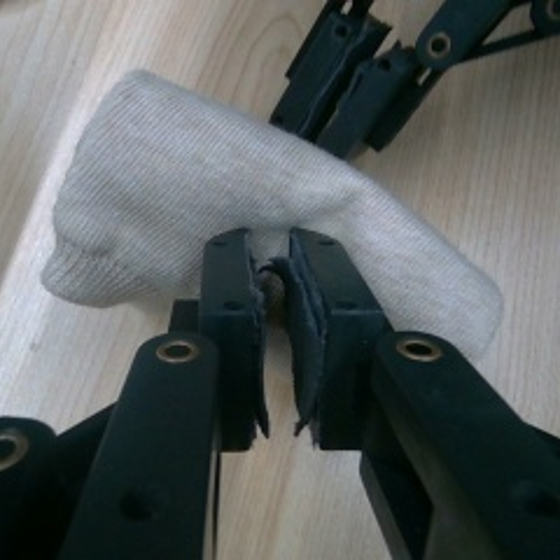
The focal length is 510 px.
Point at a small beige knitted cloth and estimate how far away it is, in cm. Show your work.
Location: (253, 220)
Edge pixels: (63, 178), (462, 255)
Apparent span = √((462 - 63)² + (255 - 178)²) = 406 px
Physical span ≈ 8.8 cm
Depth = focal length · physical span / apparent span = 510 · 8.8 / 406 = 11.1 cm
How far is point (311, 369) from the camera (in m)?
0.089
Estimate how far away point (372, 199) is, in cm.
10.0
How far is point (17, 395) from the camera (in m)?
0.138
